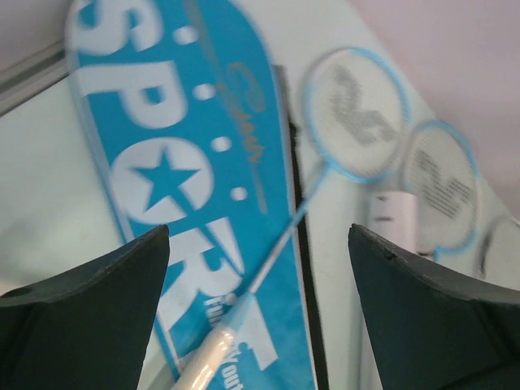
The Euclidean distance from the gripper fingertips to the blue cover at (187, 162) is twenty-three centimetres.
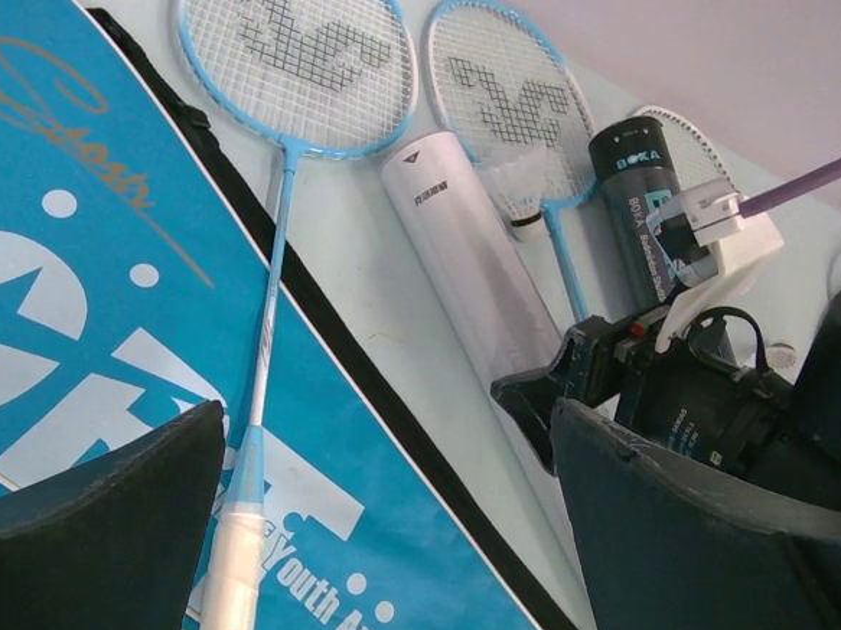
The Euclidean distance from the gripper fingertips to the black tube at (635, 188) is forty-four centimetres.
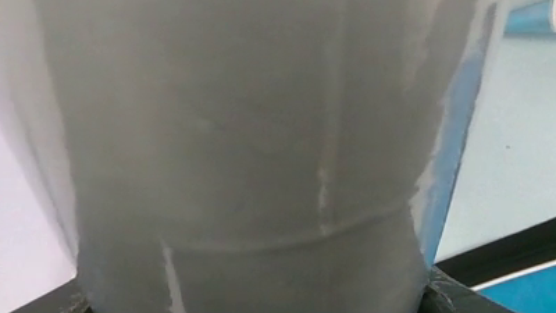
The Euclidean distance from the gripper fingertips to the tube at (271, 123) is ten centimetres.
